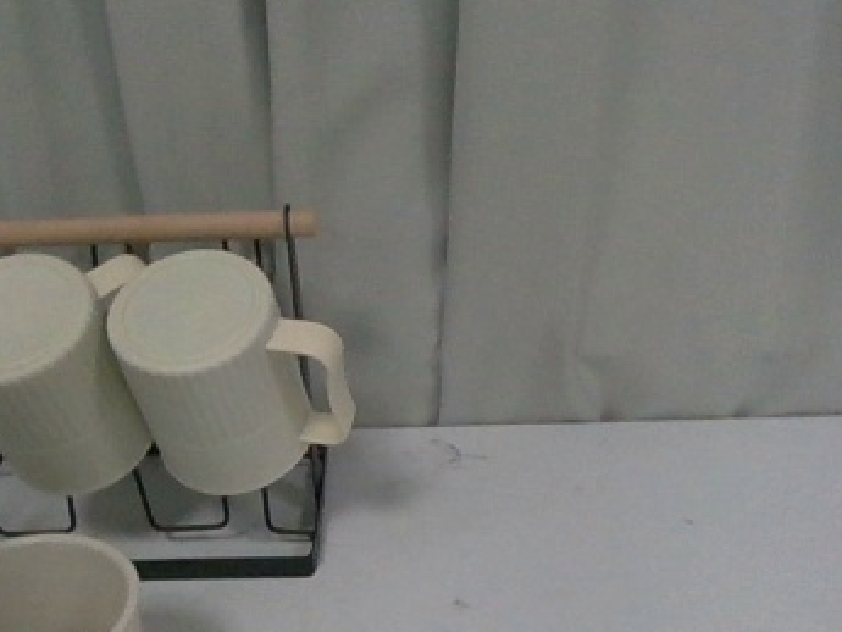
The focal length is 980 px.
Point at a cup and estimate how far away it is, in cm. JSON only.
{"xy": [201, 340], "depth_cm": 41.4}
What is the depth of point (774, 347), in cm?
59.3
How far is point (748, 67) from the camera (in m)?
0.493
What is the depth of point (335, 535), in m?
0.538
